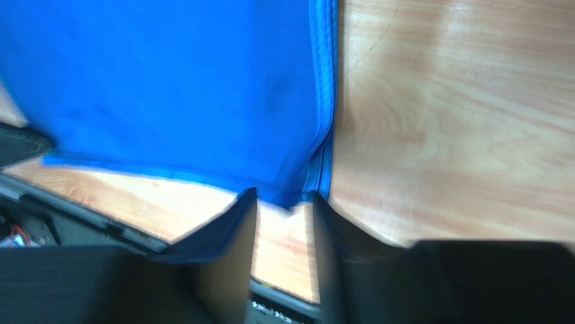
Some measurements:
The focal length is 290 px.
Right now, the blue napkin at pixel [176, 89] is 89 millimetres from the gripper tips.
